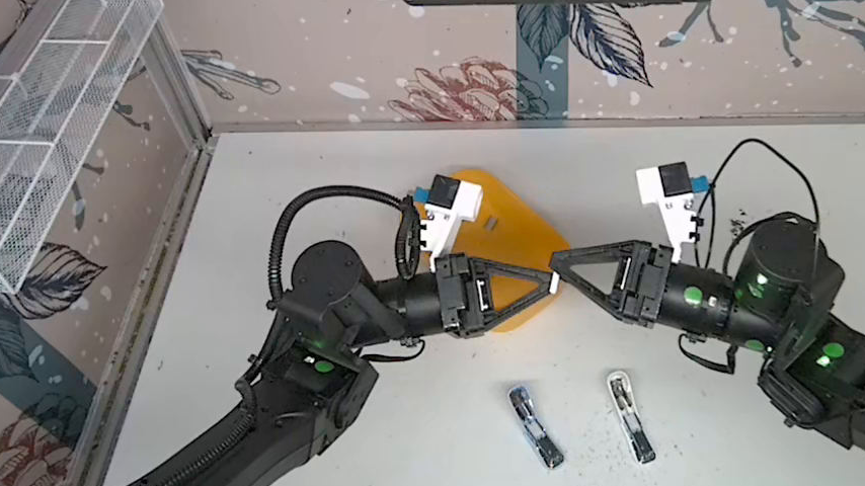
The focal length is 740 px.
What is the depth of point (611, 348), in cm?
96.9
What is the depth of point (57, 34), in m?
0.858
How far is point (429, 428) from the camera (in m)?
0.902
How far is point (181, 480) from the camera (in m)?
0.483
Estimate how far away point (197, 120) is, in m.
1.245
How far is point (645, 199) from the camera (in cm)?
65.7
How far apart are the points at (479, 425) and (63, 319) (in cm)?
54.0
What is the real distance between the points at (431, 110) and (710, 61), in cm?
47.0
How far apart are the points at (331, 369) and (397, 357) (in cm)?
6.3
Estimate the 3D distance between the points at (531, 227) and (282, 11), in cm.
49.5
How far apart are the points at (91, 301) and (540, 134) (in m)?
0.714
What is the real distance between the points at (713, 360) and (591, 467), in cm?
31.2
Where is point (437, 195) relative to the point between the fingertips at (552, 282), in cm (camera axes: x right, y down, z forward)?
-10.6, -7.9, 1.2
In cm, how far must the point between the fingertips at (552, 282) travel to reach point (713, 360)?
15.4
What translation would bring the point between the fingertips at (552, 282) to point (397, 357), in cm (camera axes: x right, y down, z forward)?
-14.0, 6.7, -0.6
